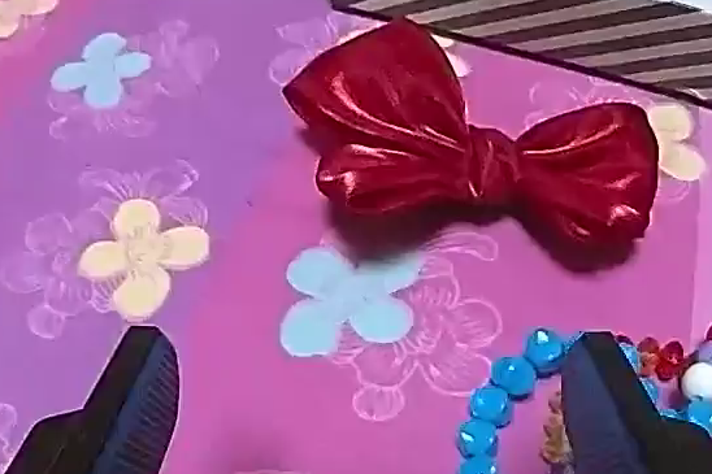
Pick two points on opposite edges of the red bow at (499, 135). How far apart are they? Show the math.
True size ≈ 10.8 cm
Edge pixels: (290, 104), (657, 159)
Size in pixels = √((657 - 290)² + (159 - 104)²) = 371 px
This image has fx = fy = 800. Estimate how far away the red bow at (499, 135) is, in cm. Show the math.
Depth = focal length · true size / size in pixels = 800 · 10.8 / 371 = 23.3 cm
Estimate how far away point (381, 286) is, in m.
0.211
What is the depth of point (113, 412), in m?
0.095
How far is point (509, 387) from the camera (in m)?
0.181
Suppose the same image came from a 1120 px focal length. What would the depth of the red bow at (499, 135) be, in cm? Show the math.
Depth = focal length · true size / size in pixels = 1120 · 10.8 / 371 = 32.6 cm
